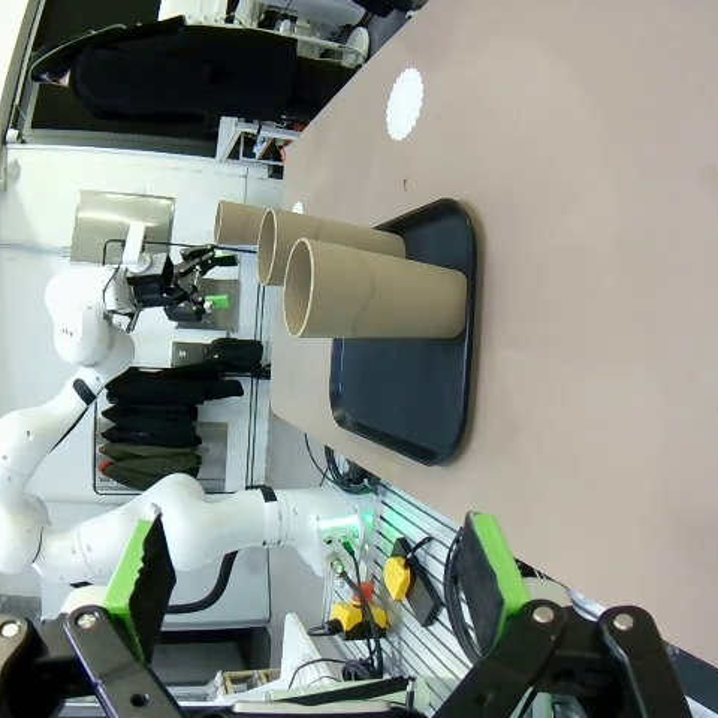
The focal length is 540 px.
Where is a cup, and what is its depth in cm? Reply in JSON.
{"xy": [346, 292], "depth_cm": 43.2}
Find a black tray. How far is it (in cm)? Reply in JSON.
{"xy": [398, 389], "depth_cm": 61.4}
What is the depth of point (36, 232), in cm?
390.3
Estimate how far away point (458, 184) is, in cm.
50.0
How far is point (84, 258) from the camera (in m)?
3.983
